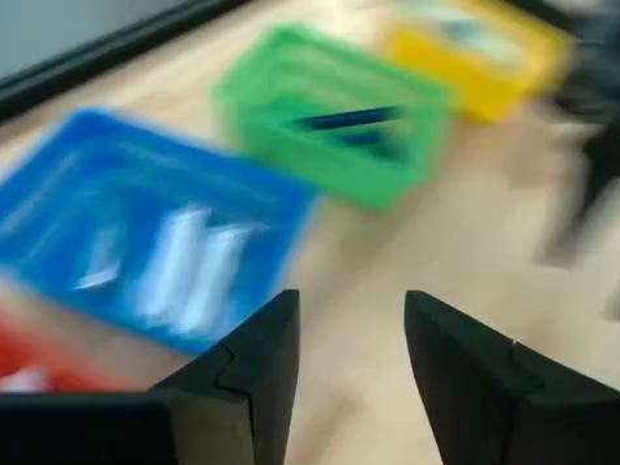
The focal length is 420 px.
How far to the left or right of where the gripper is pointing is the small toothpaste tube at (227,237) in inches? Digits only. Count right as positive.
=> -2.7
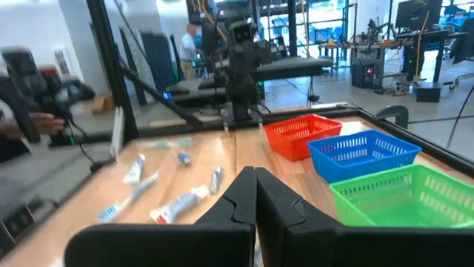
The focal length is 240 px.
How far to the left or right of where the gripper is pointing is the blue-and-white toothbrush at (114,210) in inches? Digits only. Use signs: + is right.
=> -8.3
